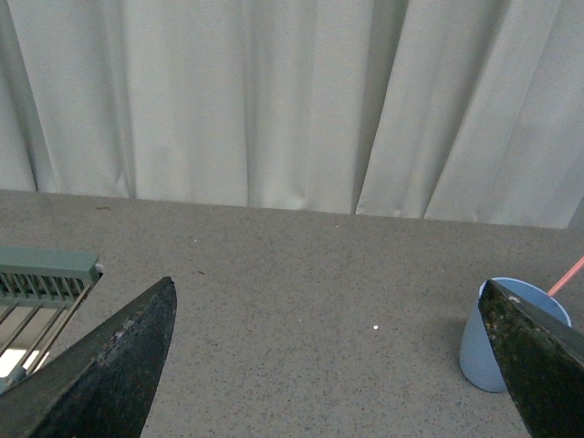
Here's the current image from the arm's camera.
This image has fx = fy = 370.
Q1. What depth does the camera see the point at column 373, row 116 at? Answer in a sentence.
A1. The point at column 373, row 116 is at a depth of 58.3cm.

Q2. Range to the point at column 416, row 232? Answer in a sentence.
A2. From the lens, the point at column 416, row 232 is about 62.9cm away.

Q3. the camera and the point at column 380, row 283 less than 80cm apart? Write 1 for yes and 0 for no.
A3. 1

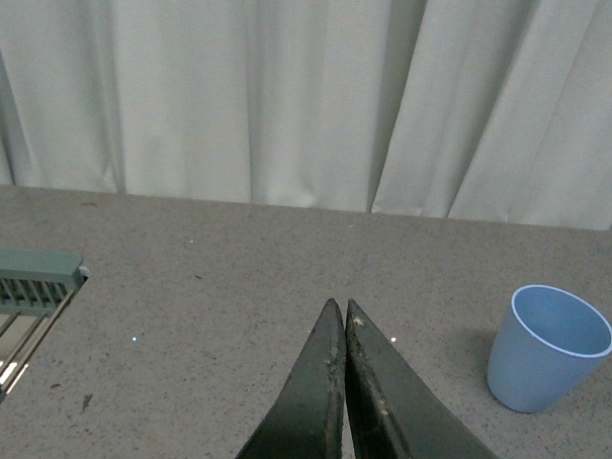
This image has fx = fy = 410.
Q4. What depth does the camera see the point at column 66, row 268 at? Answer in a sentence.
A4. The point at column 66, row 268 is at a depth of 47.8cm.

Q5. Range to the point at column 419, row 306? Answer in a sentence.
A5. From the lens, the point at column 419, row 306 is about 48.9cm away.

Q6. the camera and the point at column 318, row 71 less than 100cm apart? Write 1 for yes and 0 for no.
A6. 1

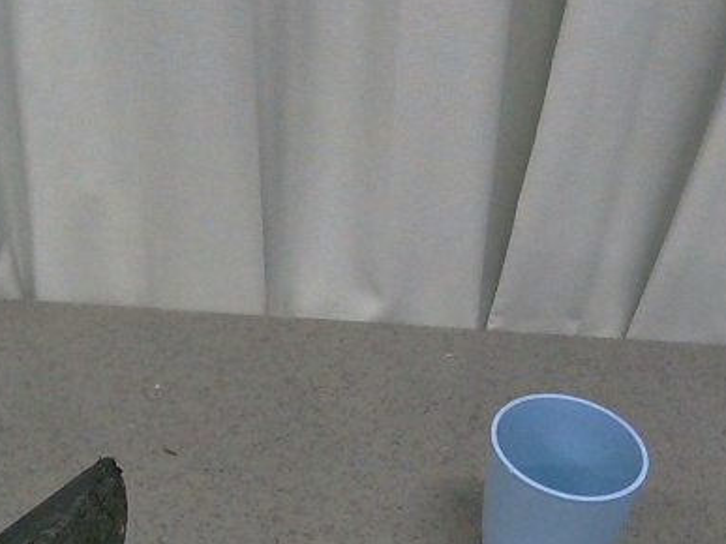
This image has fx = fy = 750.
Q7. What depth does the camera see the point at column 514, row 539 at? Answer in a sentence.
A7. The point at column 514, row 539 is at a depth of 36.9cm.

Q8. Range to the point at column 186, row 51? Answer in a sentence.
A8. From the lens, the point at column 186, row 51 is about 56.6cm away.

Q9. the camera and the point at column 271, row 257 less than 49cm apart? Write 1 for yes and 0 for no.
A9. 0

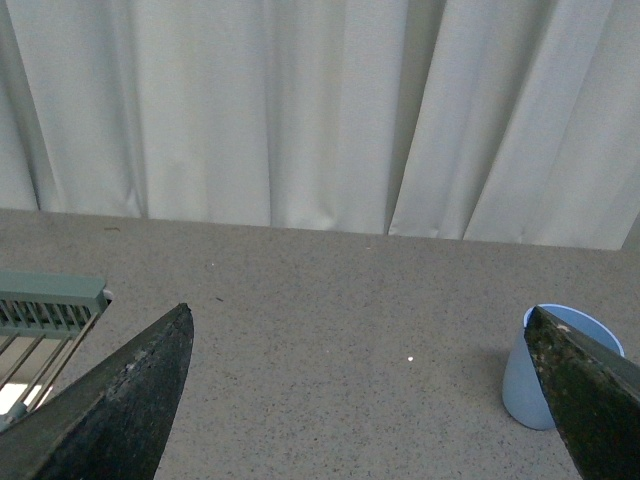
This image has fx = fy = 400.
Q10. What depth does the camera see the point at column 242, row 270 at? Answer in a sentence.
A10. The point at column 242, row 270 is at a depth of 56.5cm.

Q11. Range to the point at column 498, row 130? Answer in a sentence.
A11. From the lens, the point at column 498, row 130 is about 57.7cm away.

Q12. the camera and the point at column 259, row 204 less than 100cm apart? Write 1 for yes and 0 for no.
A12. 1

